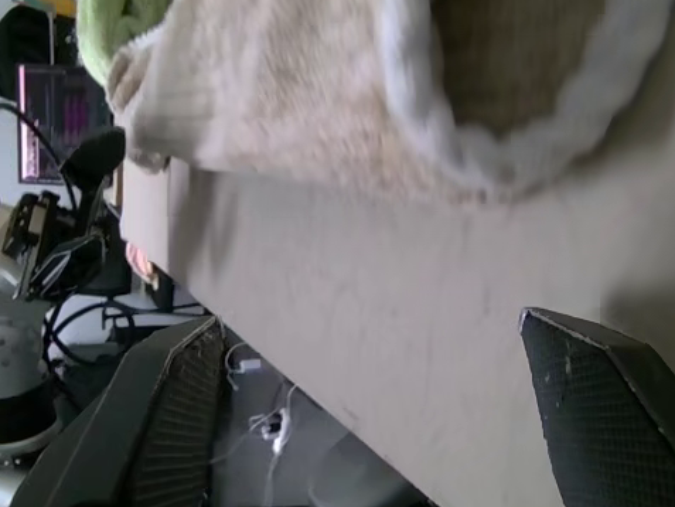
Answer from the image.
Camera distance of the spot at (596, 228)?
It's 9.6 cm away.
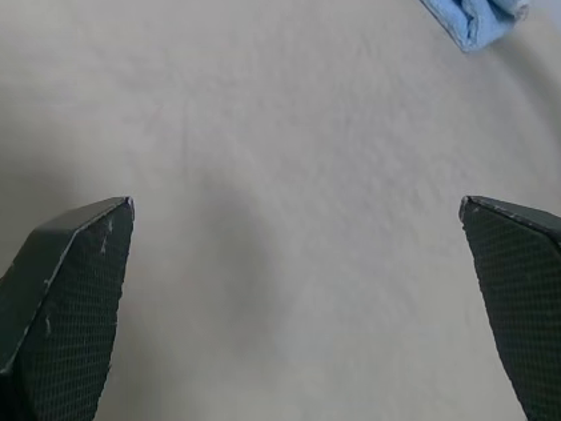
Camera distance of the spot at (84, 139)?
It's 15.1 cm away.
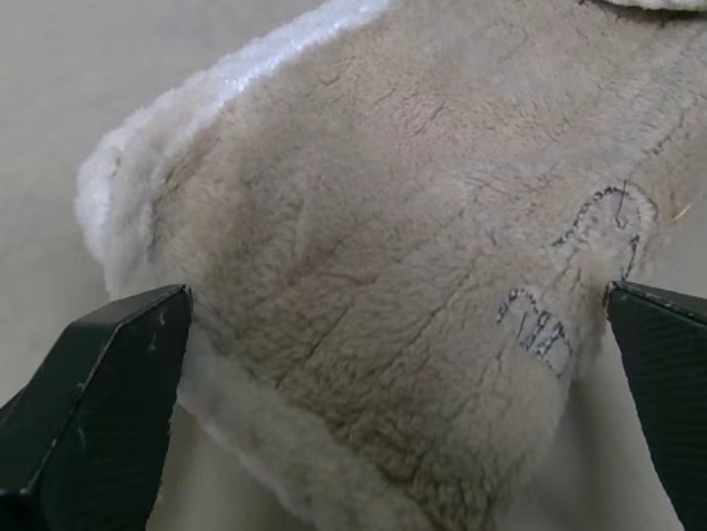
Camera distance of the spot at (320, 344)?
It's 9.6 cm away.
